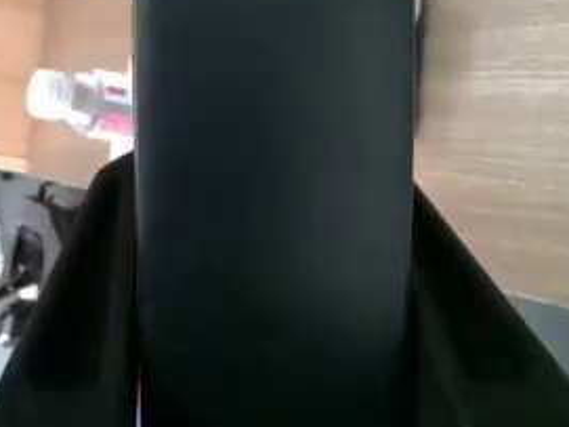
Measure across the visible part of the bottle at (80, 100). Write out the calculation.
True size: about 4.9 cm
Endpoints: (80, 72), (80, 133)
Size in the image = 133 - 72 = 61 px
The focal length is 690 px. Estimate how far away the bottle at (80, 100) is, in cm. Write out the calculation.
Depth = focal length * true size / size in the image = 690 * 4.9 / 61 = 55.4 cm
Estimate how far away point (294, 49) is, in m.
0.085
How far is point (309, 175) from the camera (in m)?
0.086
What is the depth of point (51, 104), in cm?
54.8
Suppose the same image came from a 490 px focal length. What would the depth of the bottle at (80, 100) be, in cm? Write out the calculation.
Depth = focal length * true size / size in the image = 490 * 4.9 / 61 = 39.4 cm
